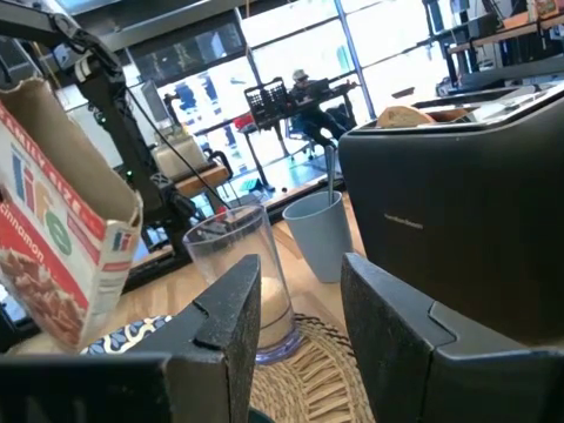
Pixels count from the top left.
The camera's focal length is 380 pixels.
> Estimate the extra distance from the camera to the spot at pixel (219,139) compared with the spot at pixel (408,302). Round it.
419 centimetres
> What distance is the spot at pixel (492,203) from the camera at? Round it.
26 centimetres
> The spot at pixel (348,18) or the spot at pixel (293,268), which one's closer?
the spot at pixel (293,268)
> Say which is more distant from the camera: the spot at pixel (445,311) or the spot at pixel (233,81).
the spot at pixel (233,81)
